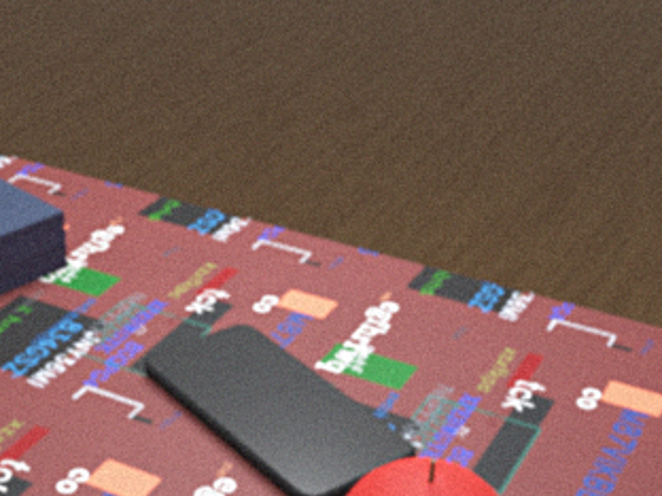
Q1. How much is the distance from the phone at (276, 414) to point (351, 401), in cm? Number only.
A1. 3.9

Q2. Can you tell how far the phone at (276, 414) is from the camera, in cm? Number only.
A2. 62.0

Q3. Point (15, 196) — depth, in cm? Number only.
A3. 75.3

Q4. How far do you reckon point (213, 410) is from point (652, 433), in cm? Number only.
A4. 21.9

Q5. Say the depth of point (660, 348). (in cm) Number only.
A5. 70.9

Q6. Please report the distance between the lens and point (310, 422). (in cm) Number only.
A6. 61.5

